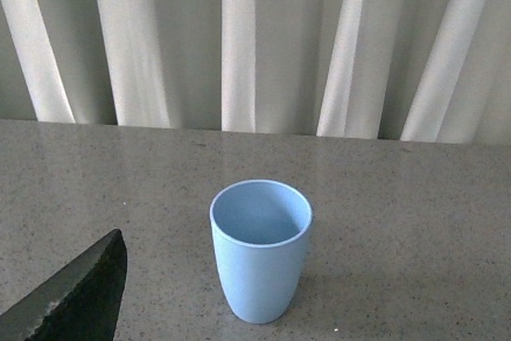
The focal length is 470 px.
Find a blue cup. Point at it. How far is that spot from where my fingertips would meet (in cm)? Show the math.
Where the fingertips would meet: pixel (313, 247), depth ~ 10.2 cm
Blue cup: pixel (261, 250), depth ~ 32.7 cm
Ahead = object depth - fingertip depth = 32.7 - 10.2 = 22.5 cm
Right of the fingertips ~ -1.7 cm
Down from the fingertips ~ 4.9 cm
Total distance = sqrt(ahead**2 + right**2 + down**2) = sqrt(22.5**2 + (-1.7)**2 + 4.9**2) = 23.1 cm
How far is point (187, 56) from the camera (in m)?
0.638
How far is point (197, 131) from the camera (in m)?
0.669
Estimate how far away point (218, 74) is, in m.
0.651
